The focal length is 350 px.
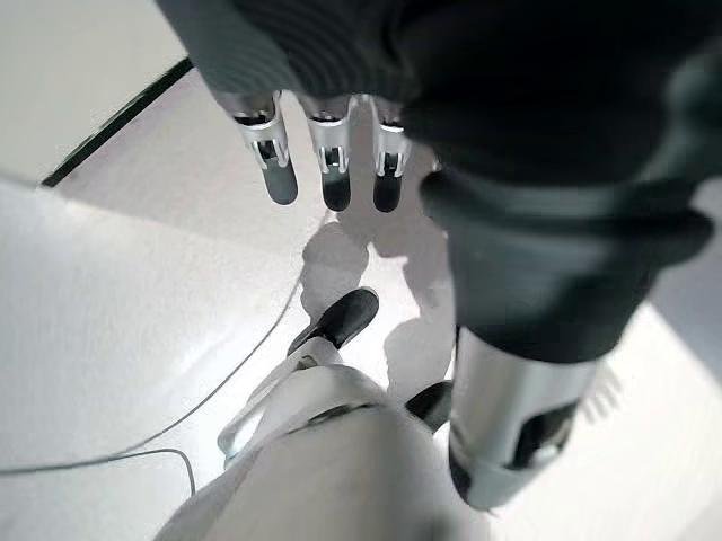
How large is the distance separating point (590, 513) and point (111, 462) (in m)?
0.936

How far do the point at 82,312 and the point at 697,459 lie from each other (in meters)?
1.245

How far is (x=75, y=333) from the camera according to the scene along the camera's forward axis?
602 mm

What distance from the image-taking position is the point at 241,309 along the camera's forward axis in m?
0.636

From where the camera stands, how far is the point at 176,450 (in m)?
0.635

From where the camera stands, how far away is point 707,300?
697 millimetres

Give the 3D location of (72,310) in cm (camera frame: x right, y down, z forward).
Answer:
(-48.7, 2.3, 59.9)

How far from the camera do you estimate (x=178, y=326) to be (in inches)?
24.52

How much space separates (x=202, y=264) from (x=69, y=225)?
8.67 inches

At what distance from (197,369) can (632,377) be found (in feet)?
2.753

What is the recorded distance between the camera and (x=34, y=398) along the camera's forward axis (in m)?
0.598

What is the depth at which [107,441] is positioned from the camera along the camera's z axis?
0.620m

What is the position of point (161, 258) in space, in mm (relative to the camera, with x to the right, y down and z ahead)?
(-342, -69, 612)

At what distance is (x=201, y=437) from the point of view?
63.8cm

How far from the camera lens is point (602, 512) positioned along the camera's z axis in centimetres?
71.3

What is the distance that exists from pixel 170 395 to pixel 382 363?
0.395 meters

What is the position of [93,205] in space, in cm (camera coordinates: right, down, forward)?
(-44.5, -15.6, 59.0)

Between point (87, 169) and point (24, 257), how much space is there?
18.3cm
